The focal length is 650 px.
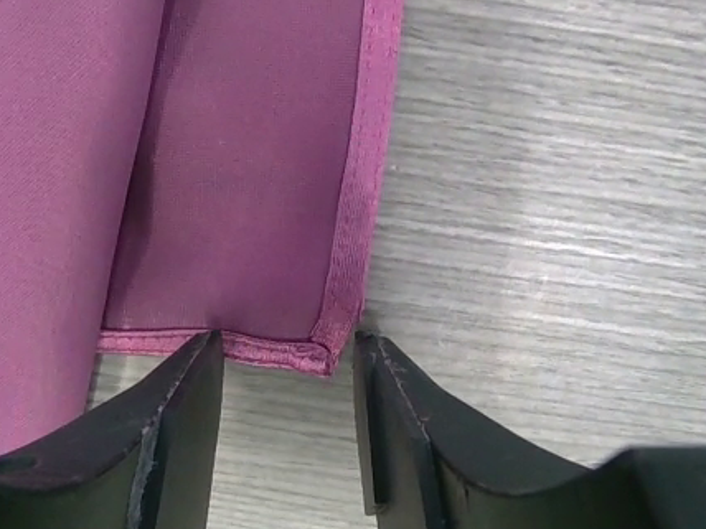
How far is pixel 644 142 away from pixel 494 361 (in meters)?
0.057

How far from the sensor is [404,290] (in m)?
0.148

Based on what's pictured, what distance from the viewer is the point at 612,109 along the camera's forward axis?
0.458 ft

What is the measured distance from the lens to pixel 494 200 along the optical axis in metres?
0.144

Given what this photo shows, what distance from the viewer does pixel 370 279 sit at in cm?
14.7

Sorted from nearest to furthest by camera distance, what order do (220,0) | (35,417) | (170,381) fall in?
(170,381), (220,0), (35,417)

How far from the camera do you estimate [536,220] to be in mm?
145

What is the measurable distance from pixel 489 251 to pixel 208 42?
7.5 centimetres

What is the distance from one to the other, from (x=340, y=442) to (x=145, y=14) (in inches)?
4.19

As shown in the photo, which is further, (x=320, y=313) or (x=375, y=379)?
(x=320, y=313)

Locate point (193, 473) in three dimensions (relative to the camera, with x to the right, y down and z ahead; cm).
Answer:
(-2.8, 3.6, 10.9)

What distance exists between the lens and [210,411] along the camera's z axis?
12.8 centimetres

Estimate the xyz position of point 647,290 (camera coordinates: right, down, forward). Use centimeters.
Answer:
(6.6, 0.6, 15.0)

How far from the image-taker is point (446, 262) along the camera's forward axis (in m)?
0.147

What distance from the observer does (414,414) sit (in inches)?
3.80

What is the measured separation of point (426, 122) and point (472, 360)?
5.5cm

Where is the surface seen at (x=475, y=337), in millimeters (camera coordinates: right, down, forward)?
(28, 17, 151)

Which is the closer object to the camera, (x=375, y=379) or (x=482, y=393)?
(x=375, y=379)

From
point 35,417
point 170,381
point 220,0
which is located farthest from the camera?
point 35,417

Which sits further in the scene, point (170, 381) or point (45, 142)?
point (45, 142)

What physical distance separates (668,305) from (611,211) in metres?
0.026

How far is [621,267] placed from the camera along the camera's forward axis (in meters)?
0.148

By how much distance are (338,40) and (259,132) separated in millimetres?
25
